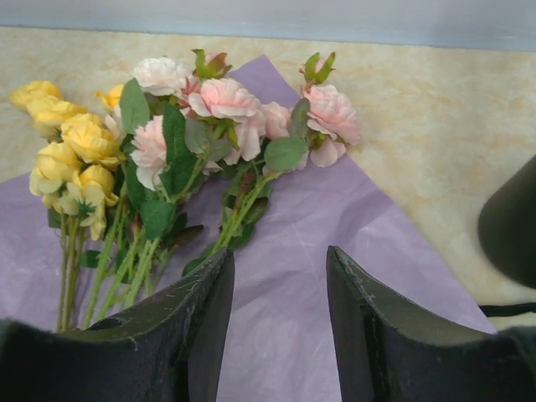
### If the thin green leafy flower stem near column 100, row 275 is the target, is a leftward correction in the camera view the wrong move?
no

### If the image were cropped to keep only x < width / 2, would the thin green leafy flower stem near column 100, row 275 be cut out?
no

